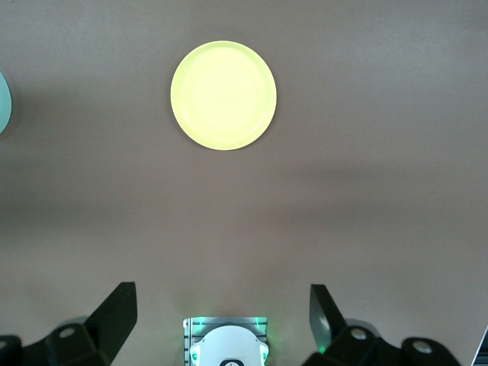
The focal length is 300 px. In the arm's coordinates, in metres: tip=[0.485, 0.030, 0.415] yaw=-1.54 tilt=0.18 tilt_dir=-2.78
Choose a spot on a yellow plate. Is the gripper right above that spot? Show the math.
Yellow plate: at (223, 85)
Going straight down, the gripper lands at: (225, 154)
Gap right in the picture ≈ 0.000 m
Gap up in the picture ≈ 0.124 m
Picture right, in the arm's axes = (cos(yaw), sin(yaw)) = (cos(-1.54), sin(-1.54)) = (0.031, -1.000)
Picture up, in the arm's axes = (-sin(yaw), cos(yaw)) = (1.000, 0.031)
Move = gap right * picture right + gap up * picture up = 0.000 * (0.031, -1.000) + 0.124 * (1.000, 0.031) = (0.124, 0.004) m
Goal = tip + move = (0.485, 0.030) + (0.124, 0.004) = (0.609, 0.034) m
Distance to move = sqrt(0.124^2 + 0.004^2) = 0.124 m
Lined up (within 0.02 m)? 0.124 >= 0.02, so no
